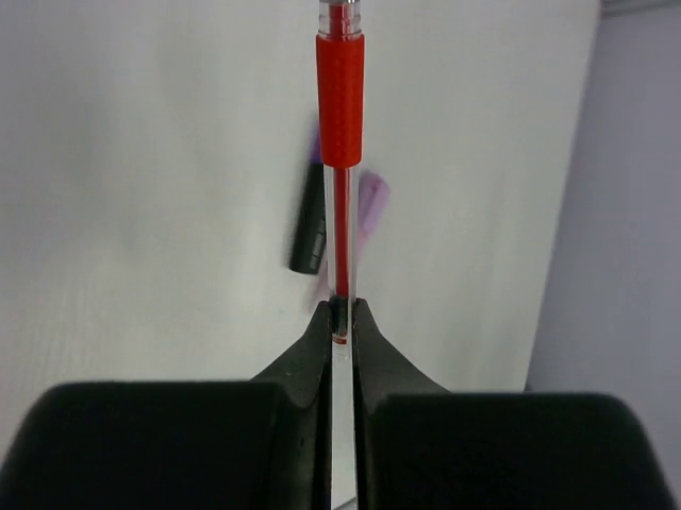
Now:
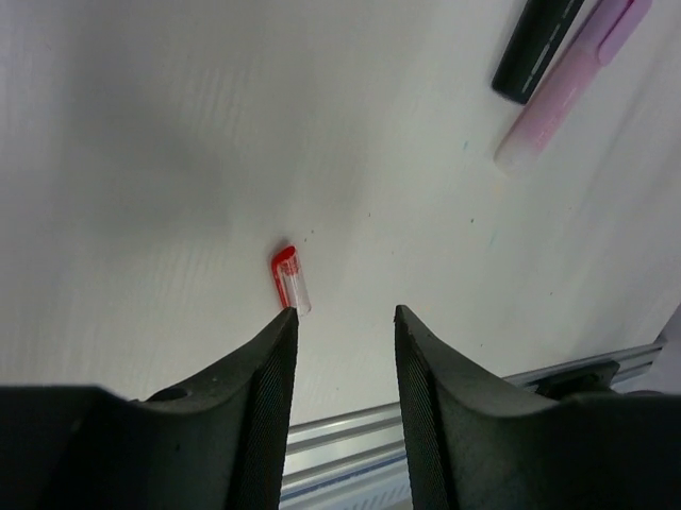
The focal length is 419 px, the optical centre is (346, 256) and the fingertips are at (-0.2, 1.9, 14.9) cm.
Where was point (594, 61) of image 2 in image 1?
[360, 231]
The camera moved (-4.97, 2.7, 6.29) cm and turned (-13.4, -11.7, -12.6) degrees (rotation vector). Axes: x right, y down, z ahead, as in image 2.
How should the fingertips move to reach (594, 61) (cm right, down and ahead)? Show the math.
Same point in image 1: (360, 231)
Lens distortion: small
With the camera's turn undone = (360, 231) rotated by (13.4, 11.7, 12.6) degrees = (467, 141)
Parallax in x = 467 - 594 = -127 px
Pixels from centre = 467 - 346 = 121 px
Depth = (focal length · move right - pixels from centre · move ahead) / parallax = (419 · (-4.97) - 121 · 6.29) / (-127) = (-2082.43 - 761.09) / (-127) = -2843.52 / (-127) = 22.4 cm
Right of the camera ≈ 13.5 cm
Down from the camera ≈ -10.7 cm
Offset = (right, down, depth) - fingertips = (13.5, -10.7, 22.4) - (-0.2, 1.9, 14.9) = (13.7, -12.6, 7.5) cm
Between the fingers? no
